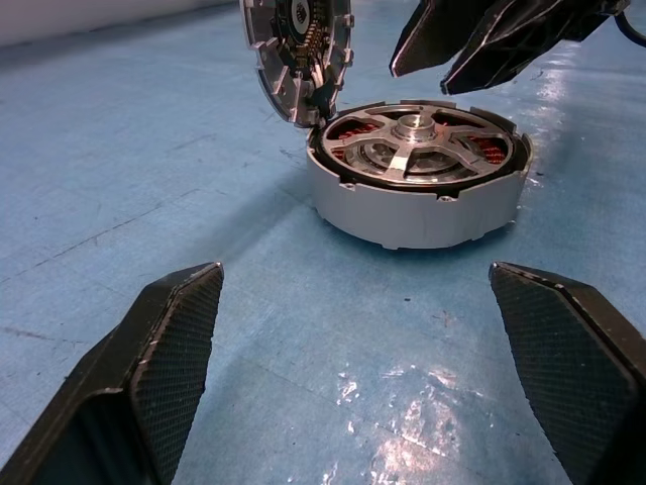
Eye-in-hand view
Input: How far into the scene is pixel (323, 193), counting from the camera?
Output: Approximately 156 mm
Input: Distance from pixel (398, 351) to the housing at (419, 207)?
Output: Approximately 48 mm
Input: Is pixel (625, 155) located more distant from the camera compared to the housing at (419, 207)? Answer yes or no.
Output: Yes
